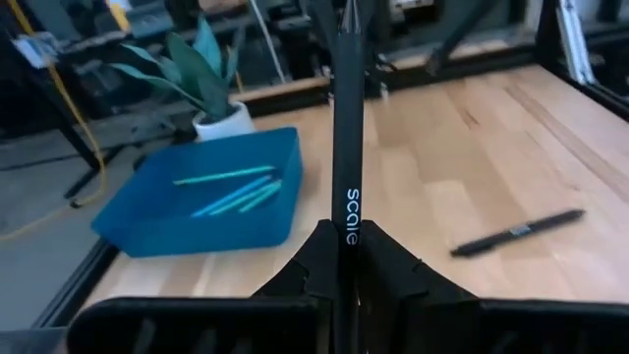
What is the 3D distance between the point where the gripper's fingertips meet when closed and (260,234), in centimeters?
28.1

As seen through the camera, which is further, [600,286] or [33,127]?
[33,127]

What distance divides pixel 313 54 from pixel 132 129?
290.2cm

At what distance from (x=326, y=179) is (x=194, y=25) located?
33.64 inches

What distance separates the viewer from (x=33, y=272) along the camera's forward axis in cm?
183.5

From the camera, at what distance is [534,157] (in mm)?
409

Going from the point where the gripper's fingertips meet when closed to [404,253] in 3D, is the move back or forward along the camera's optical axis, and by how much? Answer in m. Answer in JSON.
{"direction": "back", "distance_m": 0.030}

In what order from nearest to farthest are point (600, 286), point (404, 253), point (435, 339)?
1. point (435, 339)
2. point (404, 253)
3. point (600, 286)

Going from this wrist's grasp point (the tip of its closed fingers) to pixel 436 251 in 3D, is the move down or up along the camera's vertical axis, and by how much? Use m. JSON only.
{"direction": "down", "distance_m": 0.055}

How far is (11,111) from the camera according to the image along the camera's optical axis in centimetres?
349.3

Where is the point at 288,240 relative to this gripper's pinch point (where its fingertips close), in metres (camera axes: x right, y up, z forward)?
(-0.046, -0.055, 0.284)

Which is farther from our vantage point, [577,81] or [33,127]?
[33,127]

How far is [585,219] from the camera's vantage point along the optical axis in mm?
321

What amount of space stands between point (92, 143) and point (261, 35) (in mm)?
2747

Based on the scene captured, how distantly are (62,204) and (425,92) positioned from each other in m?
2.82

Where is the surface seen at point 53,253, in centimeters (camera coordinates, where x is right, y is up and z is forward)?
(-162.8, -45.0, 194.0)

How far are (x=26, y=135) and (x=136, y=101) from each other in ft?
5.97

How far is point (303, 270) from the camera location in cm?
6.8

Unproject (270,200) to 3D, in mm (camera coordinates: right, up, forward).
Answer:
(-68, -29, 463)

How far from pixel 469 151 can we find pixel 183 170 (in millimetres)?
457

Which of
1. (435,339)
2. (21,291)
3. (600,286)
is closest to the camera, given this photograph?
(435,339)

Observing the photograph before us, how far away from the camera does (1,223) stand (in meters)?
2.37

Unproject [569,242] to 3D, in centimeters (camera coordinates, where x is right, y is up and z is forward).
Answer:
(24.4, -6.0, 30.5)

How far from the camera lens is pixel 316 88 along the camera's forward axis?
2.385ft

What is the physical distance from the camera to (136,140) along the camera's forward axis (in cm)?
302.7

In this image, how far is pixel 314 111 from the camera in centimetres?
67.0

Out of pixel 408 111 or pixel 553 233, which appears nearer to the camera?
pixel 553 233
